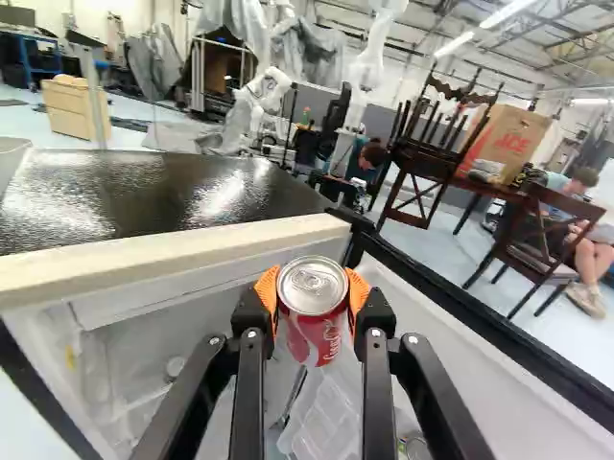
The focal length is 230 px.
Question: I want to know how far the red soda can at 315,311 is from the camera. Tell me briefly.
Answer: Roughly 0.15 m from the viewpoint.

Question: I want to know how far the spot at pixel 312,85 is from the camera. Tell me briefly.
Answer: Roughly 2.84 m from the viewpoint.

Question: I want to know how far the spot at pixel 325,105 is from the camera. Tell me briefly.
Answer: Roughly 2.91 m from the viewpoint.

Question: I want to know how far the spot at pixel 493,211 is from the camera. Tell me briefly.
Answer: Roughly 3.73 m from the viewpoint.

